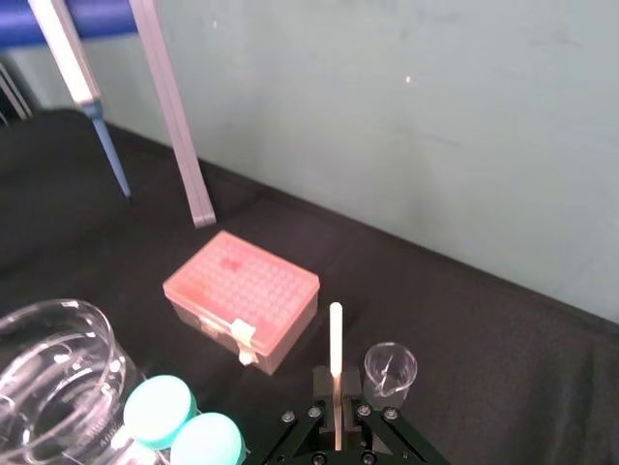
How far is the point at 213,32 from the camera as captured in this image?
0.757 meters

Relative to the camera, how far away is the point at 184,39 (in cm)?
81.0

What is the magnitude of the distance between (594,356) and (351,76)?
1.756 feet

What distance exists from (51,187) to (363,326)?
0.470 metres

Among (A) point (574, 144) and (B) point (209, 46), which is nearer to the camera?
(A) point (574, 144)

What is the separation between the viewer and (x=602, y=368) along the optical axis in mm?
334

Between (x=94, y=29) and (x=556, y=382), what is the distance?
515 millimetres

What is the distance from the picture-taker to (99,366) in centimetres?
27.4

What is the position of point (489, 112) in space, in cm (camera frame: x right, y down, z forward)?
(26.8, -19.1, 57.3)

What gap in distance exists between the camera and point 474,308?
37.9cm

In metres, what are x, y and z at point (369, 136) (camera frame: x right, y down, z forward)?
(0.107, -0.193, 0.718)

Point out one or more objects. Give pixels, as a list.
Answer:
- thermometer (336, 334)

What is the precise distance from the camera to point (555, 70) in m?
0.495

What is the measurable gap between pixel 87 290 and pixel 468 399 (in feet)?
1.276

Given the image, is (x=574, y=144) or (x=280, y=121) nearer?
(x=574, y=144)

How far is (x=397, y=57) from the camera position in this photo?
596 mm

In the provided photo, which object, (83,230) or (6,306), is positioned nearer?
(6,306)

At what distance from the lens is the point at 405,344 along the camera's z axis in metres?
0.355
